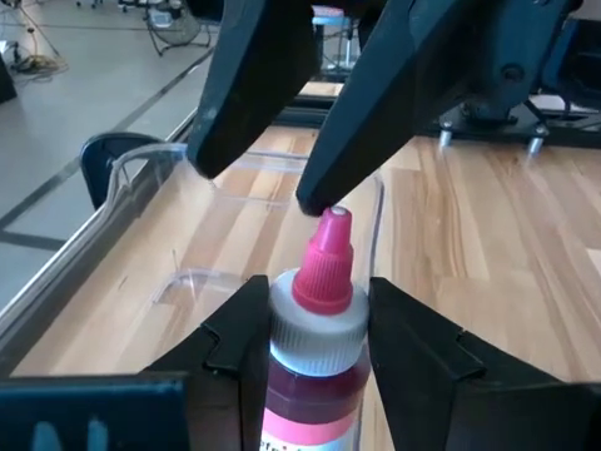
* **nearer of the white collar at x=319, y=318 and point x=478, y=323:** The white collar at x=319, y=318
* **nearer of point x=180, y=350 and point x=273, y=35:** Point x=180, y=350
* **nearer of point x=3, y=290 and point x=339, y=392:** Point x=339, y=392
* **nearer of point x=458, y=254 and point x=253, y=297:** Point x=253, y=297
